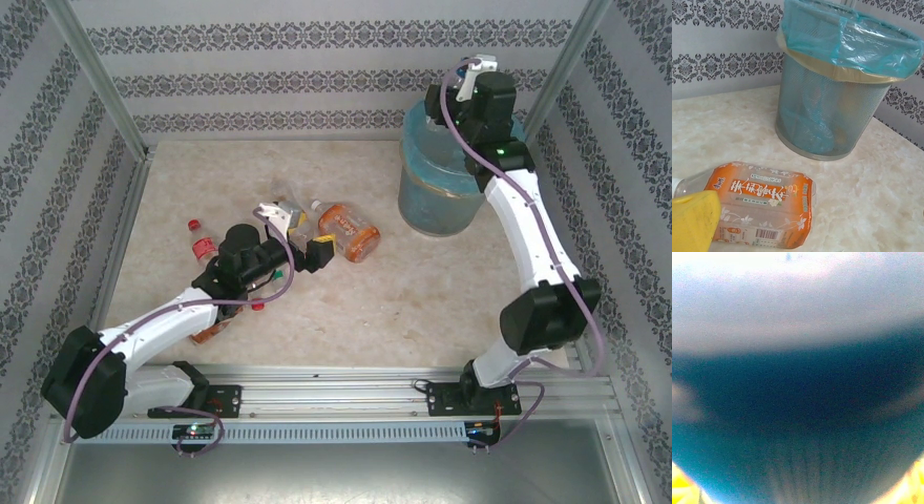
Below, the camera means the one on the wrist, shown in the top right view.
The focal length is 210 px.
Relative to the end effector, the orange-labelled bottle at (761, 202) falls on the left.
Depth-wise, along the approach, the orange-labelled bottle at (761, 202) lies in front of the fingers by 122 mm.
